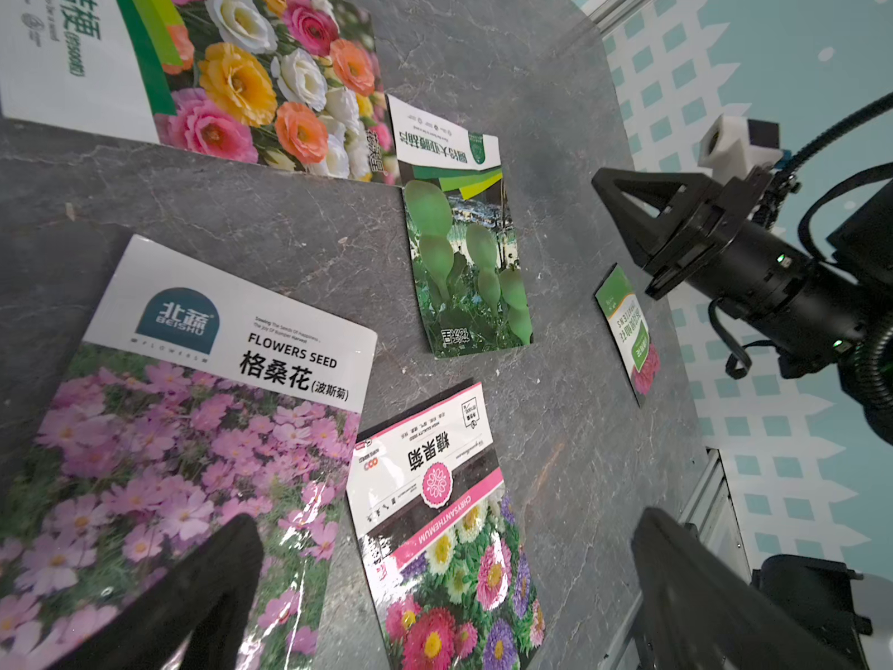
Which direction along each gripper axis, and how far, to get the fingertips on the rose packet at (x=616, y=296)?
right by 21.3 cm, down by 9.0 cm, forward by 36.5 cm
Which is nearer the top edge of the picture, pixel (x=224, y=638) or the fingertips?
the fingertips
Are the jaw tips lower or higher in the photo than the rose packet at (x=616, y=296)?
lower
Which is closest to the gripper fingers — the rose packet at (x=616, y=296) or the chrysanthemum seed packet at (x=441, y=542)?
the chrysanthemum seed packet
